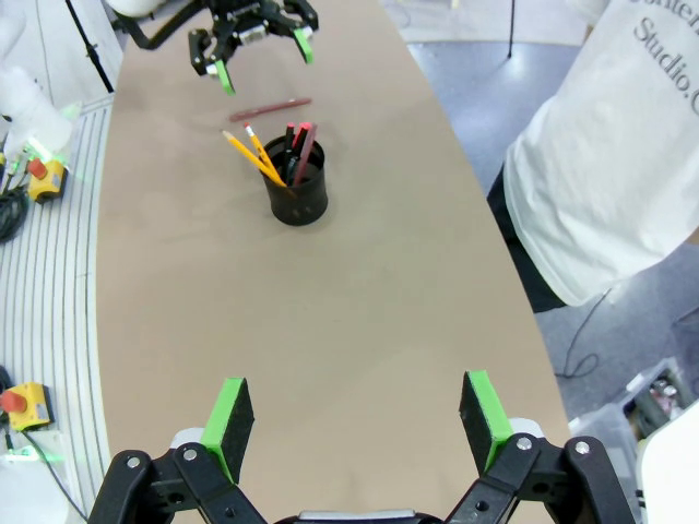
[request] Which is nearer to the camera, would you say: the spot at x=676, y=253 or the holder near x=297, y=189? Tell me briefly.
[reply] It looks like the holder near x=297, y=189 is nearer.
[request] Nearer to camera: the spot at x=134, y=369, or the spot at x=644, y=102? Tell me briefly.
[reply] The spot at x=644, y=102, by the look of it.
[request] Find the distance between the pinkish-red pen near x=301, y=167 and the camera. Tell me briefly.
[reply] Maybe 48.4 cm.
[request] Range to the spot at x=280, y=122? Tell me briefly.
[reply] Depth: 62.0 cm.
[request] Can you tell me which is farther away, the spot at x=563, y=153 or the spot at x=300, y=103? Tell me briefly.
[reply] The spot at x=300, y=103 is further away.
